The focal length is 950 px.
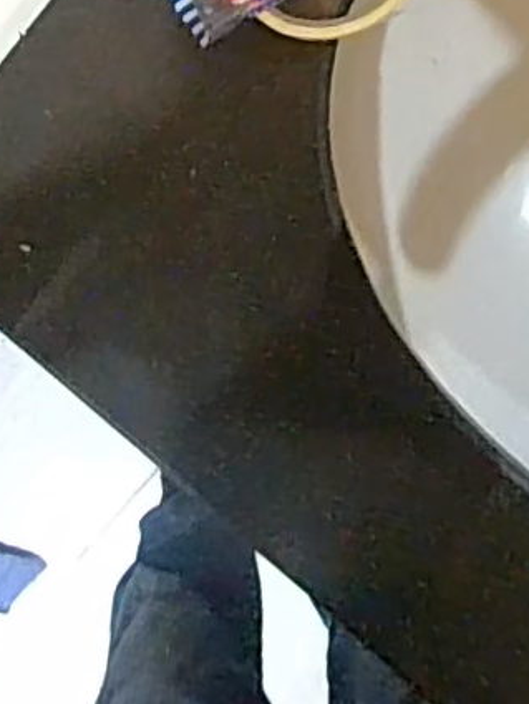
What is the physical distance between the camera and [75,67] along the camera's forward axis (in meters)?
0.463

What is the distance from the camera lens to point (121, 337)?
1.646 ft

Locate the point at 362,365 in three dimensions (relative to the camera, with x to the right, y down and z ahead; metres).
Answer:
(0.050, 0.005, 0.511)

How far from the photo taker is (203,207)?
0.485m

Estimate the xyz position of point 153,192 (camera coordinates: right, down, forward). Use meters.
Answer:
(-0.057, -0.081, 0.481)

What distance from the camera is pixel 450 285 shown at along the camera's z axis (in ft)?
2.051

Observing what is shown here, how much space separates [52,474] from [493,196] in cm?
96.2

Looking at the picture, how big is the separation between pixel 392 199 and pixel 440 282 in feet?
0.203

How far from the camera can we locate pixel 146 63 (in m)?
0.460

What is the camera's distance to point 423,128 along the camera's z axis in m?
0.609

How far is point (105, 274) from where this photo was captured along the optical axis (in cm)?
49.3

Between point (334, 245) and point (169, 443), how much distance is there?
136 millimetres

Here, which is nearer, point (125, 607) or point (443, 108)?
point (443, 108)

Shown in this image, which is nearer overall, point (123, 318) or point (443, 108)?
point (123, 318)

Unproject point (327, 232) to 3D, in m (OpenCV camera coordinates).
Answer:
(0.032, -0.061, 0.486)

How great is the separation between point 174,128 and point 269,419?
16.3 cm

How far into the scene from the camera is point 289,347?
1.669ft

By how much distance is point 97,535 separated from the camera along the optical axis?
1434 millimetres

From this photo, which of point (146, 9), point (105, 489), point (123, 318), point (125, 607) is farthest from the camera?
point (105, 489)

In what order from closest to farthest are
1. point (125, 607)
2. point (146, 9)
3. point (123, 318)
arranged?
1. point (146, 9)
2. point (123, 318)
3. point (125, 607)

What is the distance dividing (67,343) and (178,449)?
0.267 feet

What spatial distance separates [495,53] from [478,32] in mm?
19

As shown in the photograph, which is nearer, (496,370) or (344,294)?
(344,294)
